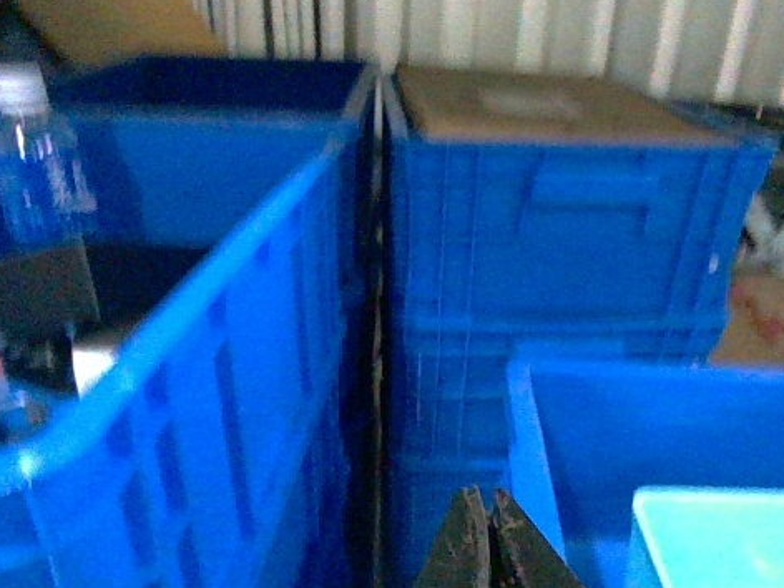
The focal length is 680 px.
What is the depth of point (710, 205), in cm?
59.4
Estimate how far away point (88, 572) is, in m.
0.200
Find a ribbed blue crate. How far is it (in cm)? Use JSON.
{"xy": [522, 233], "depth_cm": 58.7}
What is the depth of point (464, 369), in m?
0.644
